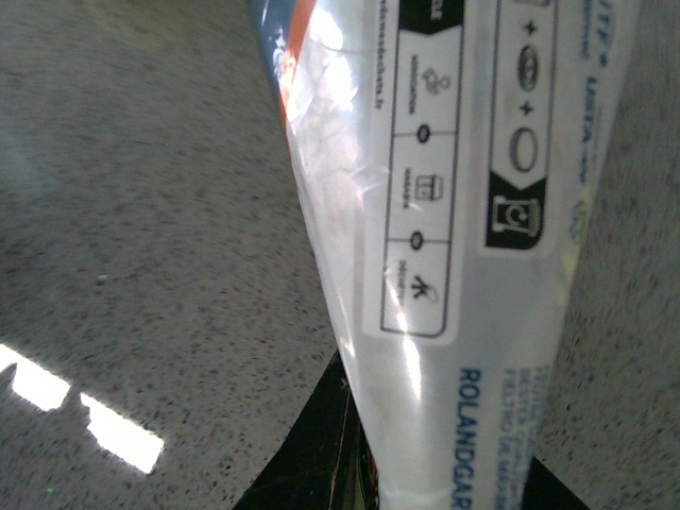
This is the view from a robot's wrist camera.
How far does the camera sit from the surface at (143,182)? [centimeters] 23 cm from the camera.
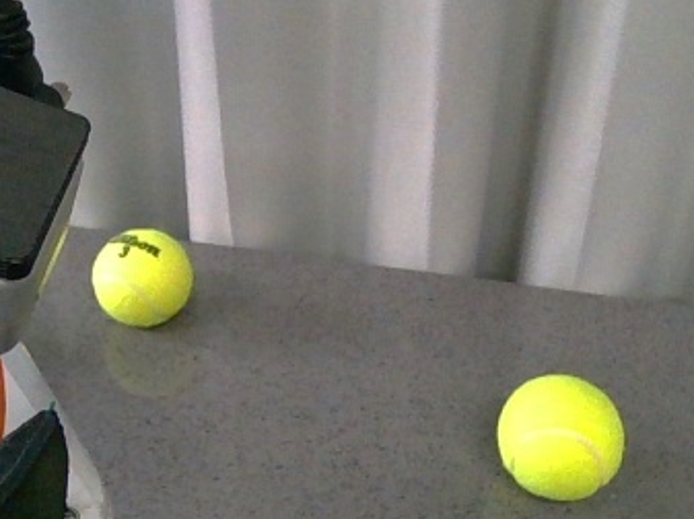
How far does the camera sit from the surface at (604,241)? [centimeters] 63 cm from the camera.
